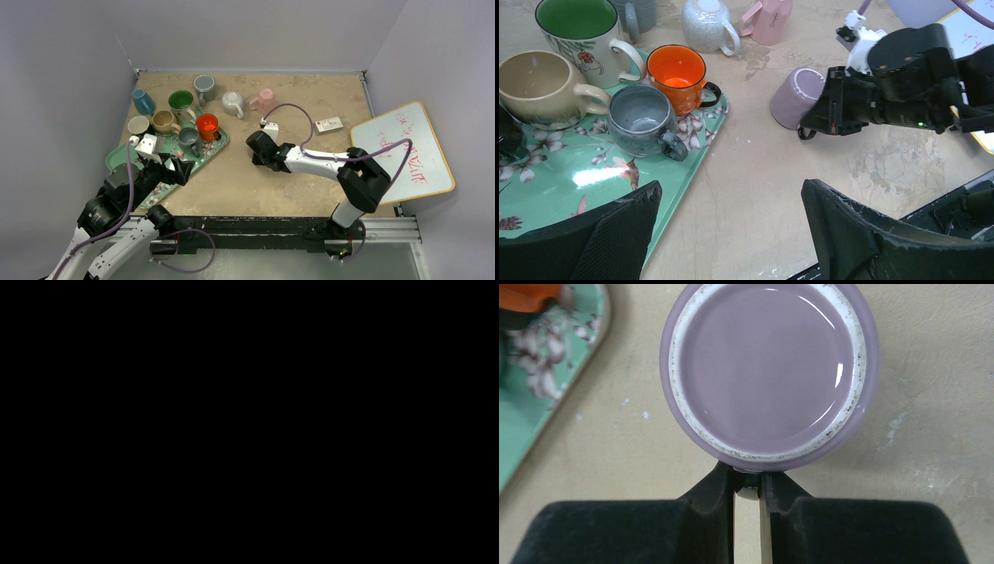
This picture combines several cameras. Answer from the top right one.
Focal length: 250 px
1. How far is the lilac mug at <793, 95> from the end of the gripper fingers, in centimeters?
30.9
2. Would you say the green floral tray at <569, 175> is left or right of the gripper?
left
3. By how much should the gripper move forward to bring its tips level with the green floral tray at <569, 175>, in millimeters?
127
